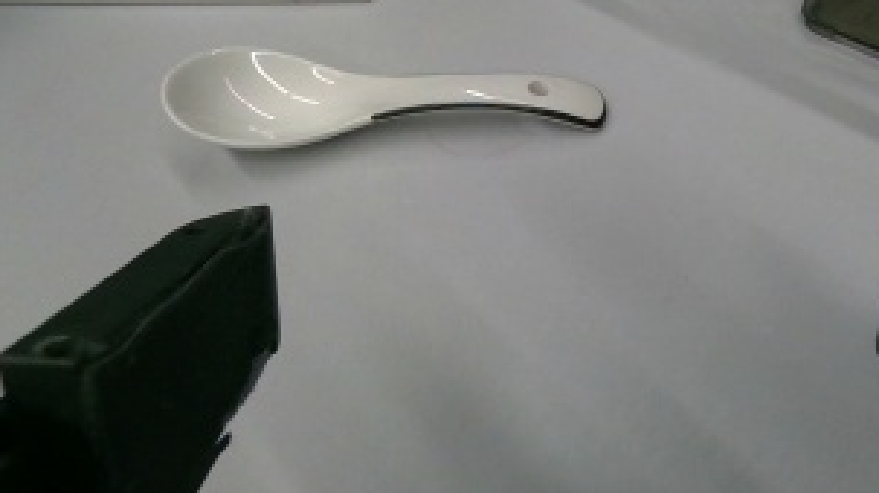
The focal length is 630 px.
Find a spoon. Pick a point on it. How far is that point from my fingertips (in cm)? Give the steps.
Where the fingertips would meet: at (562, 216), depth ≈ 11.2 cm
Spoon: at (250, 100), depth ≈ 20.2 cm
Forward = object depth − fingertip depth = 20.2 − 11.2 = 9.0 cm
Right of the fingertips ≈ -9.3 cm
Down from the fingertips ≈ -3.2 cm
Straight-line distance = √(forward² + right² + down²) = √(9.0² + (-9.3)² + (-3.2)²) = 13.3 cm
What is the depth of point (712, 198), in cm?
16.2
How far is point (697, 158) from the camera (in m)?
0.171
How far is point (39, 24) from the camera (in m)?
0.277
